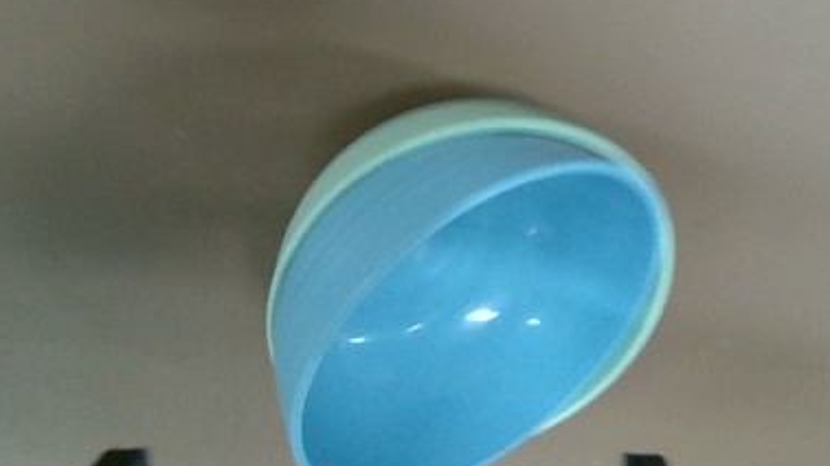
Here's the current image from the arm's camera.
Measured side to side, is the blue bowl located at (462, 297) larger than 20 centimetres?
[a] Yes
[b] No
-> [b]
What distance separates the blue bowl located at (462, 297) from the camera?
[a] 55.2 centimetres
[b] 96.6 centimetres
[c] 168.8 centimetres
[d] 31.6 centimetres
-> [d]
